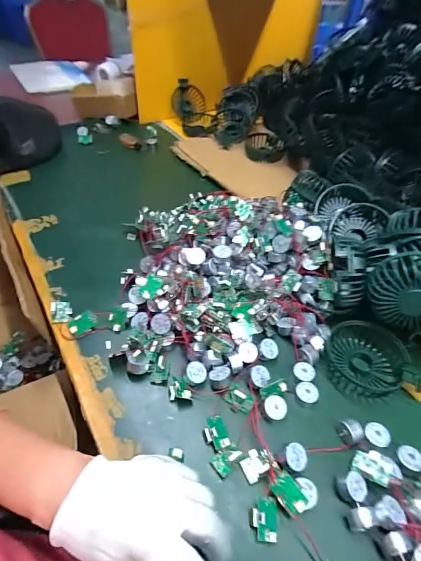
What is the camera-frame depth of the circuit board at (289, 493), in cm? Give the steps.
Edges: (275, 472), (302, 512)
Actual span parallel to the image plane ≈ 4.1 cm
Span in pixels = √((302 − 275)² + (512 − 472)²) = 48 px
Focal length ≈ 340 px
Distance from the camera = focal length × actual span / span in pixels = 340 × 4.1 / 48 = 29.0 cm
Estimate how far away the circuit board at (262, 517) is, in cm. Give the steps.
Edges: (264, 497), (264, 543)
Actual span parallel to the image plane ≈ 3.8 cm
Span in pixels = 543 − 497 = 46 px
Distance from the camera = focal length × actual span / span in pixels = 340 × 3.8 / 46 = 28.1 cm
